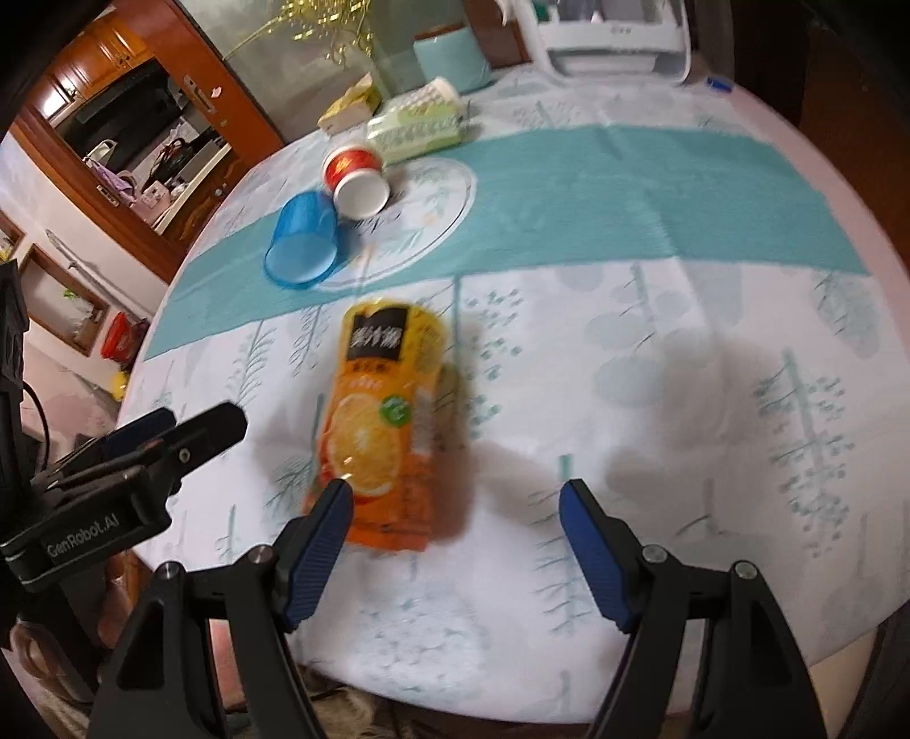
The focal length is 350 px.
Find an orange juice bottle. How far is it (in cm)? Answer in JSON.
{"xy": [377, 432], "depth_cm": 14.8}
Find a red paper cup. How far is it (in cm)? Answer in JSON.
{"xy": [352, 170], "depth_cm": 27.4}
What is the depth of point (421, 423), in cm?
16.4
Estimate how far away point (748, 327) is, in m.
0.160
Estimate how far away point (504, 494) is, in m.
0.175
